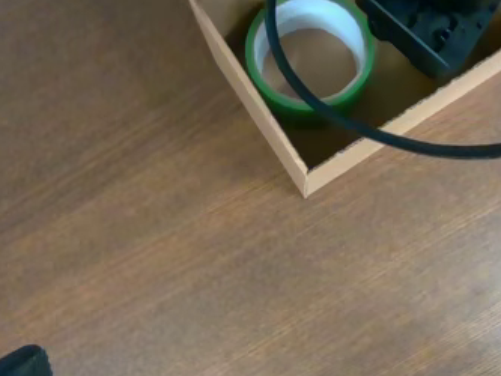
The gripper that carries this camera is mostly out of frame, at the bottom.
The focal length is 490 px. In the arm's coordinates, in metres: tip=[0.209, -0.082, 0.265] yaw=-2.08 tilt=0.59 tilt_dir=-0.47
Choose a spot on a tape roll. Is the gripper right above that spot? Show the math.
Tape roll: at (312, 8)
Where the gripper would land: (307, 290)
Offset right in the image ≈ 0.004 m
Offset up in the image ≈ 0.213 m
Image right, in the arm's axes = (cos(yaw), sin(yaw)) = (cos(-2.08), sin(-2.08)) = (-0.487, -0.873)
Image up, in the arm's axes = (-sin(yaw), cos(yaw)) = (0.873, -0.487)
Move = offset right · image right + offset up · image up = 0.004 · (-0.487, -0.873) + 0.213 · (0.873, -0.487) = (0.184, -0.107) m
Target = tip + move = (0.209, -0.082) + (0.184, -0.107) = (0.393, -0.189) m
Distance to move = √(0.184² + (-0.107)²) = 0.213 m
Lined up (within 0.02 m)? 0.213 ≥ 0.02, so no
